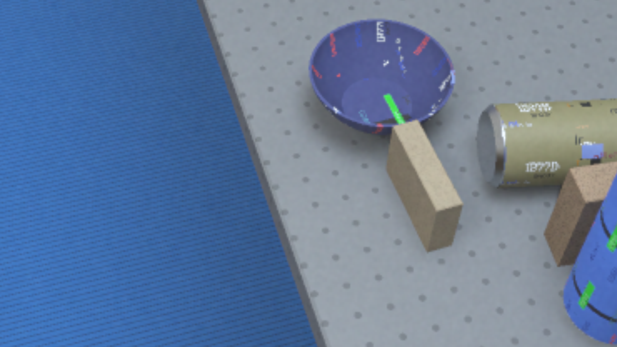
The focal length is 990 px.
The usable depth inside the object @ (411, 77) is 1.3 in.
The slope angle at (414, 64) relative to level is 54 deg.
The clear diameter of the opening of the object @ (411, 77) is 3.6 in.
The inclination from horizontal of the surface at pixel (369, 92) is 0 deg.
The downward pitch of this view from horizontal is 54 deg.
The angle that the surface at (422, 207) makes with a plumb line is 0 deg.
